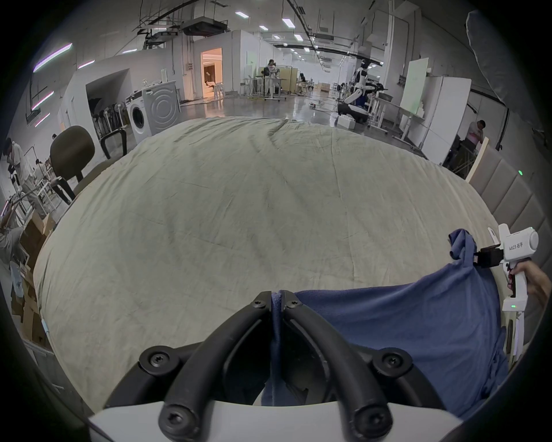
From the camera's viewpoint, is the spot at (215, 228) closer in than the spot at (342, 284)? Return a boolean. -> False
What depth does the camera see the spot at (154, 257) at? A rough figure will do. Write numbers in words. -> Twenty centimetres
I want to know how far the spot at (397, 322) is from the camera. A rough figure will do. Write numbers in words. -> Thirteen centimetres
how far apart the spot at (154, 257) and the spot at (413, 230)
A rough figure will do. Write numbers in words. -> Forty-eight centimetres
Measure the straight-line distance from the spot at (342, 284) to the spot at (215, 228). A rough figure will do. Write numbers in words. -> Twenty-one centimetres
